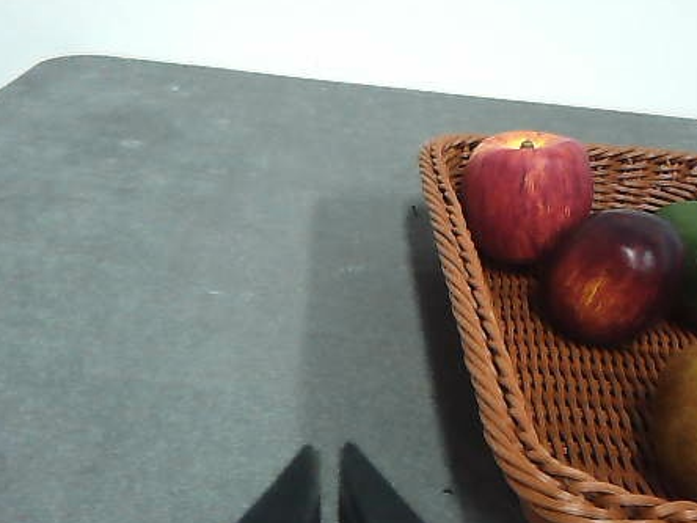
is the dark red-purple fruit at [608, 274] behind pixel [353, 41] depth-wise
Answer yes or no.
no
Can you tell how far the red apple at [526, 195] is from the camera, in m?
I'd say 0.365 m.
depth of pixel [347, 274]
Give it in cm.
Looks like 40.0 cm.
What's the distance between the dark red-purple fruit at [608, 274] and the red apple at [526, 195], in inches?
Around 2.5 in, point to point.
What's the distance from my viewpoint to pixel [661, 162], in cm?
44.1 cm from the camera.
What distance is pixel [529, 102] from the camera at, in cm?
Looks like 72.4 cm.
